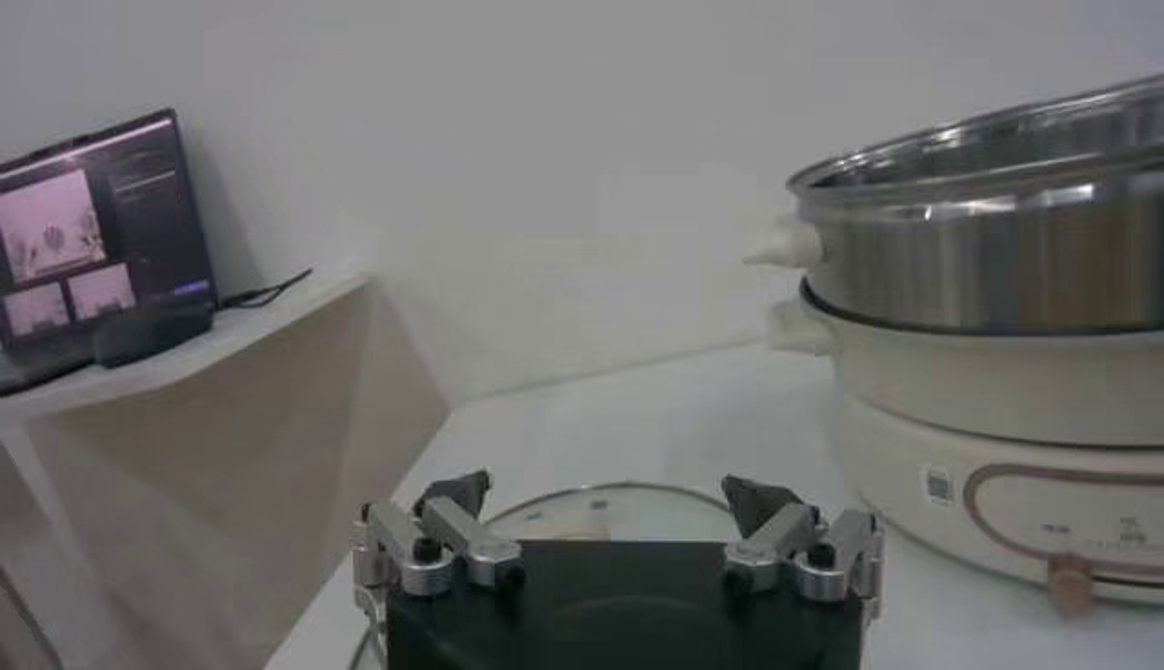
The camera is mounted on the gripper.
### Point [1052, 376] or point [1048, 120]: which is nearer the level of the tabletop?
Point [1052, 376].

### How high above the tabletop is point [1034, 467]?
About 3.2in.

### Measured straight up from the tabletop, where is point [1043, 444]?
About 3.7in.

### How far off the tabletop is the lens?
About 11.4in.

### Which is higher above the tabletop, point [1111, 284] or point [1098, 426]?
Point [1111, 284].

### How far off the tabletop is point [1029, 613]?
About 0.0in.

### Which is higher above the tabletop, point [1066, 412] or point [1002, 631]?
Point [1066, 412].

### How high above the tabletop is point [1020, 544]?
About 1.4in.

